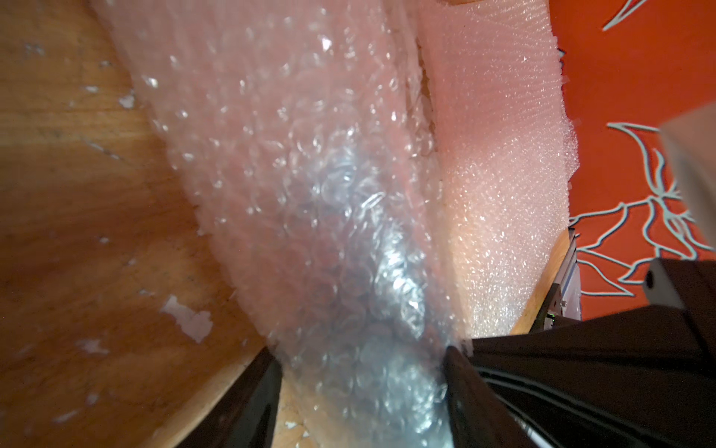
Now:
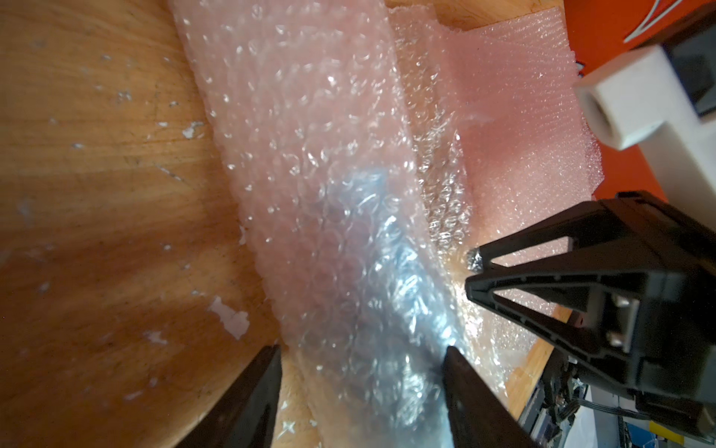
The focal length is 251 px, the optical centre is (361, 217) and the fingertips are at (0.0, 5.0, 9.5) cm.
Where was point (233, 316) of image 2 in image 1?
[193, 316]
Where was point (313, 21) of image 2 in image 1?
out of view
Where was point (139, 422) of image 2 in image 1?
[76, 445]
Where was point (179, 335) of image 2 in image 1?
[123, 342]
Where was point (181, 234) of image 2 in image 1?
[121, 224]
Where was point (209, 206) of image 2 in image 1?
[158, 190]
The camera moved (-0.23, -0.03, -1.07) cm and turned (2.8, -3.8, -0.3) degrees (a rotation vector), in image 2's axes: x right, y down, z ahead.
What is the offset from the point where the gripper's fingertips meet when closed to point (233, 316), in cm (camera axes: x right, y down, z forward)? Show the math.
Same point in image 1: (193, 316)
Lens distortion: small
With the camera's turn undone = (193, 316) rotated by (-2.8, 3.8, 0.3) degrees = (213, 325)
Parallax in x = 213 - 233 = -20 px
Pixels from centre = 213 - 361 = -148 px
Depth = (focal length * move right - pixels from centre * move ahead) / parallax = (251 * (-0.23) - (-148) * (-1.07)) / (-20) = (-57.73 - 158.36) / (-20) = -216.09 / (-20) = 10.8 cm
Right of the camera ~ -5.5 cm
Down from the camera ~ 4.0 cm
From the fingertips = (right, down, depth) - fingertips = (-5.5, 4.0, 10.8) - (0.0, 5.0, 9.5) = (-5.5, -1.0, 1.3) cm
Is that point where the fingertips would close? no
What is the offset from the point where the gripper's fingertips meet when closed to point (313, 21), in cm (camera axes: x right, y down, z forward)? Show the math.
Same point in image 1: out of view, so can't triangulate
Depth ~ 8.7 cm
Right of the camera ~ -1.7 cm
Down from the camera ~ -6.3 cm
From the fingertips = (right, down, depth) - fingertips = (-1.7, -6.3, 8.7) - (0.0, 5.0, 9.5) = (-1.7, -11.3, -0.8) cm
Is that point where the fingertips would close? no
